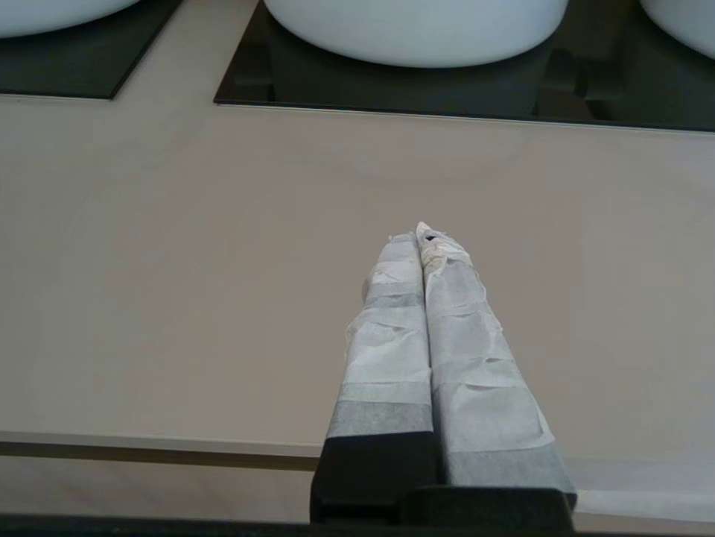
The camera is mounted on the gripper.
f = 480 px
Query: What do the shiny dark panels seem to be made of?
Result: Black glass, it seems
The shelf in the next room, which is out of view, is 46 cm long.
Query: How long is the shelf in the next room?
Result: The shelf in the next room is 46 cm long.
Query: In this image, which is closer: the point at 618,90 or the beige counter located at 126,262? Answer in a sentence.
Result: The beige counter located at 126,262 is the nearer one.
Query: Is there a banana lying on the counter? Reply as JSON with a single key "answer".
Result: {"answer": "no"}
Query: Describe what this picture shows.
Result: A gripper with its two fingers wrapped in pale tape points over a beige counter, with rounded white objects resting on shiny dark panels at the far side.
